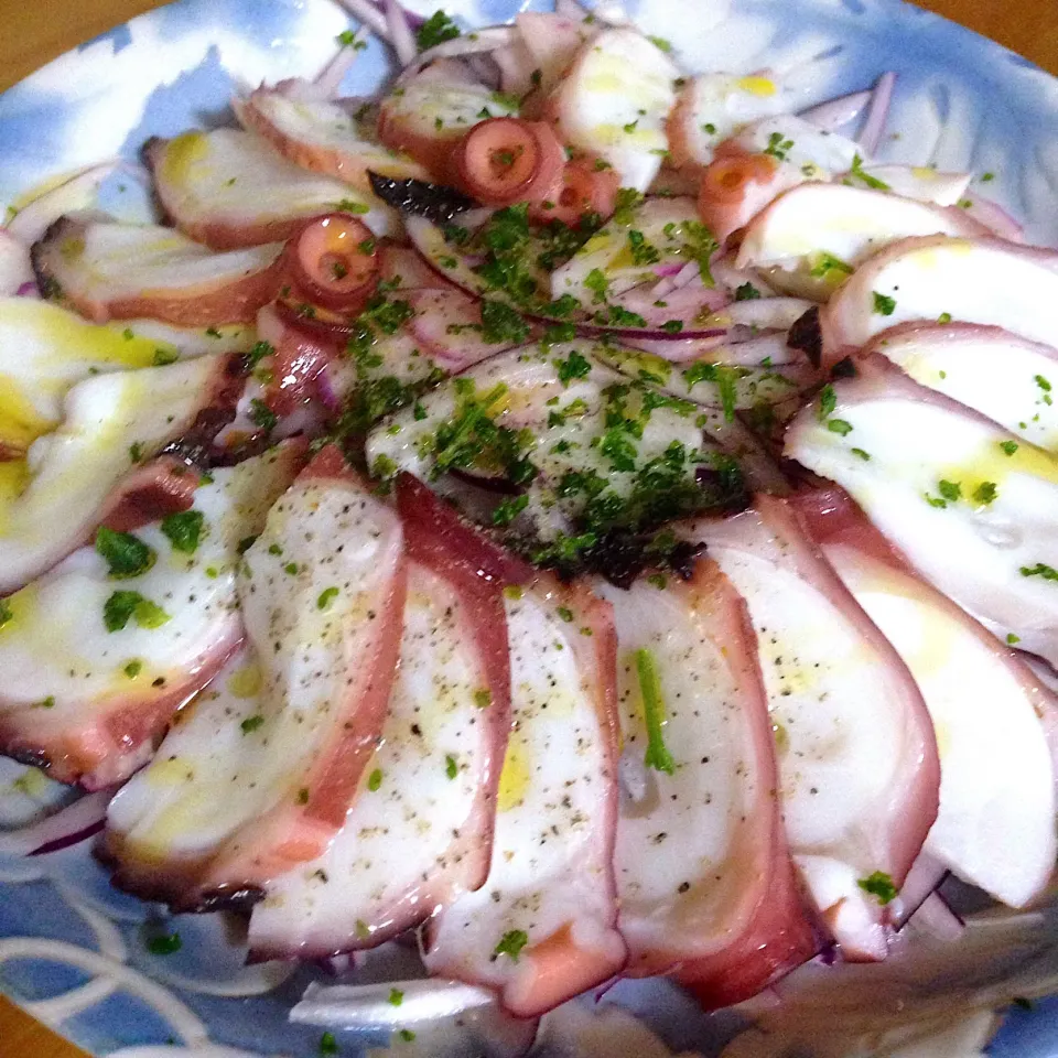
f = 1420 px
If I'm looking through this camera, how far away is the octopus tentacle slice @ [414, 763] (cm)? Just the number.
20.1
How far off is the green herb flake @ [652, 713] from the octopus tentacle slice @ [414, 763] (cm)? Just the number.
3.6
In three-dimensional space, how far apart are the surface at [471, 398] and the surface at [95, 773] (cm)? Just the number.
8.2
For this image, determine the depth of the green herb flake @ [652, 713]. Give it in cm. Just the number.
20.8
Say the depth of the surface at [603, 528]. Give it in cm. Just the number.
22.1
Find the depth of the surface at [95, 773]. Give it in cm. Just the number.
21.1
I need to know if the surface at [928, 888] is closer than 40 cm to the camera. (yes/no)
Yes
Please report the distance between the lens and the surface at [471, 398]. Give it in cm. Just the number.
23.1
